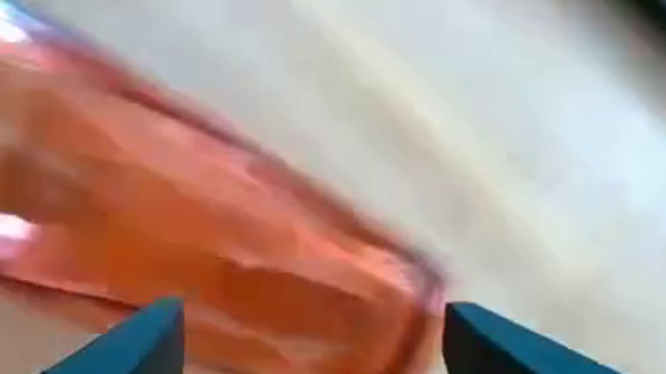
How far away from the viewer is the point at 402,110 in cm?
26.9

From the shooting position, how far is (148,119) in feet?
0.547

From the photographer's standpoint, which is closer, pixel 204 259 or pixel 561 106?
pixel 204 259

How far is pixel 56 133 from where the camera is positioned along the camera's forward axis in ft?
0.508

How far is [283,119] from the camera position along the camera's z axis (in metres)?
0.256

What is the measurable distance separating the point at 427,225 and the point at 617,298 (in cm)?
8.4

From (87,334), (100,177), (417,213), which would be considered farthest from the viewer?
(417,213)

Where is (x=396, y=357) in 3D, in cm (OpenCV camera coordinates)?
(1.8, 4.9, 17.9)

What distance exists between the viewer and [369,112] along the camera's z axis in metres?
0.265

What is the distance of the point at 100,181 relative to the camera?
157mm

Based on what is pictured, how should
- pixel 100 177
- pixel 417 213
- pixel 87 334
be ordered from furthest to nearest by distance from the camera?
pixel 417 213 > pixel 87 334 > pixel 100 177

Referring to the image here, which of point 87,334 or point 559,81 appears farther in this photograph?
point 559,81

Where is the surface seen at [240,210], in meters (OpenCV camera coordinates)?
(-0.025, 0.006, 0.166)

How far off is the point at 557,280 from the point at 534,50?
0.103 m

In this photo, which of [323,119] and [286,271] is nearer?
[286,271]

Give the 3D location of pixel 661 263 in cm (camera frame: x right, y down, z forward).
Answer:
(13.6, 3.2, 27.4)

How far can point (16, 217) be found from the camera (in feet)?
0.504

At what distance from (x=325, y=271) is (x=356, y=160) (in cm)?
9.4

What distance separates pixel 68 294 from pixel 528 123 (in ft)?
0.666

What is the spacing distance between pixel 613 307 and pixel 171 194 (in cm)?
19.2

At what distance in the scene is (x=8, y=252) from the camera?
0.155 m

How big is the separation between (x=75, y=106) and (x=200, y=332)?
2.74 inches

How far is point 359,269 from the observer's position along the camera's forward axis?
0.174 m
